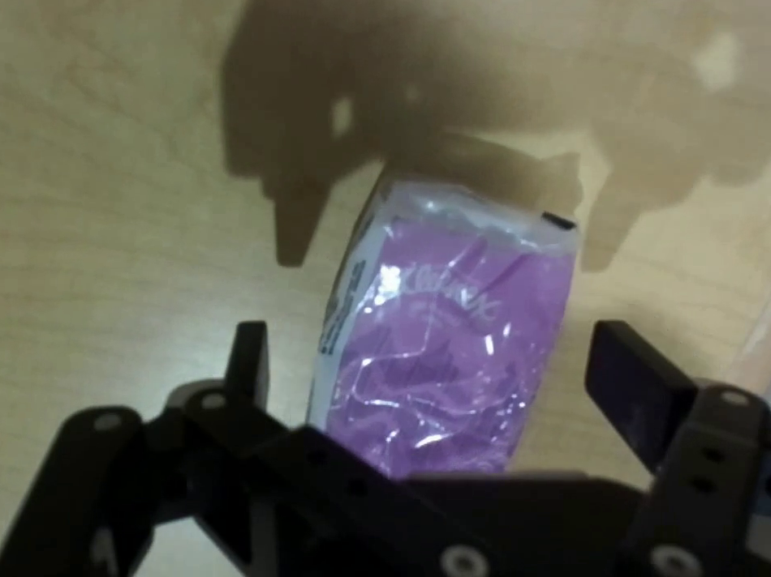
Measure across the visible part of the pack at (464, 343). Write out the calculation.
Real size ≈ 6.5 cm
Edge pixels: (328, 301), (544, 368)
Size in pixels = √((544 − 328)² + (368 − 301)²) = 226 px
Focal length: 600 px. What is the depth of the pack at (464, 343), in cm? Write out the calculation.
Depth = focal length × real size / size in pixels = 600 × 6.5 / 226 = 17.3 cm
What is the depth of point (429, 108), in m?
0.170
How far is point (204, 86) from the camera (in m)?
0.169
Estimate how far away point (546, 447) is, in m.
0.211
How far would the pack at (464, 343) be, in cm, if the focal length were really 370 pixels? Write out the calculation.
Depth = focal length × real size / size in pixels = 370 × 6.5 / 226 = 10.6 cm
